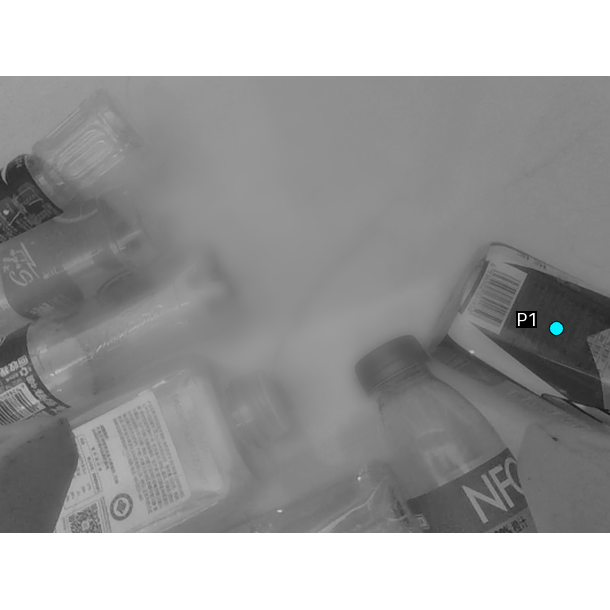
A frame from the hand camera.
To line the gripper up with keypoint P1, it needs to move 12.4 cm right.
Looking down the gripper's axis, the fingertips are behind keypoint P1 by 11.2 cm.
